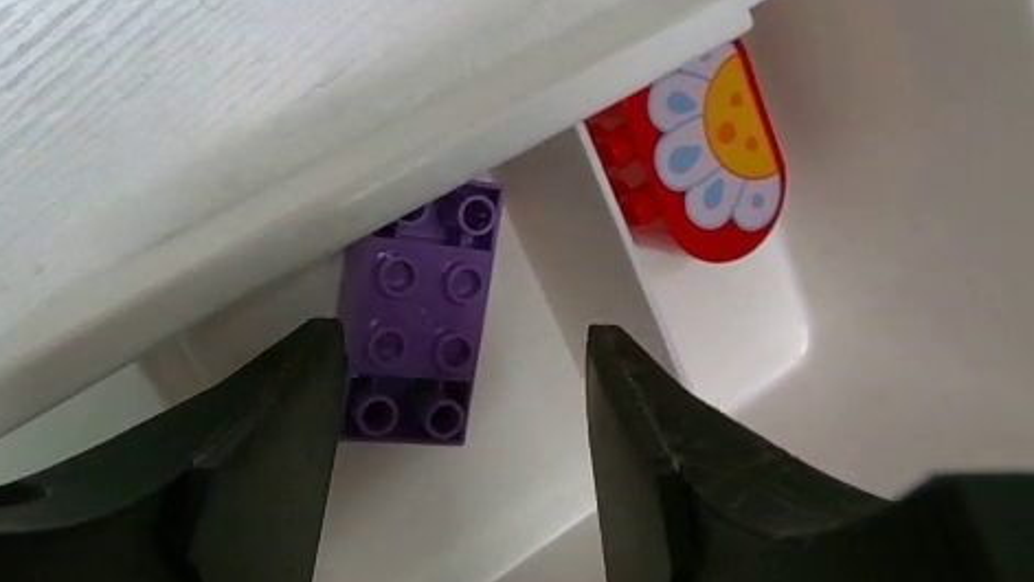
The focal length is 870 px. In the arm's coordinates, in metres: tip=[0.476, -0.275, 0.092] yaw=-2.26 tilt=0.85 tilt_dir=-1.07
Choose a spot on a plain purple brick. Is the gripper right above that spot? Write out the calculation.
Plain purple brick: at (413, 293)
Spot straight below the gripper: (386, 298)
Gap right in the image ≈ 0.006 m
Gap up in the image ≈ 0.000 m
Image right, in the arm's axes = (cos(yaw), sin(yaw)) = (cos(-2.26), sin(-2.26)) = (-0.636, -0.772)
Image up, in the arm's axes = (-sin(yaw), cos(yaw)) = (0.772, -0.636)
Move = gap right × image right + gap up × image up = 0.006 × (-0.636, -0.772) + 0.000 × (0.772, -0.636) = (-0.004, -0.005) m
Goal = tip + move = (0.476, -0.275) + (-0.004, -0.005) = (0.472, -0.280) m
Distance to move = √((-0.004)² + (-0.005)²) = 0.006 m
Lined up (within 0.02 m)? 0.006 < 0.02, so yes
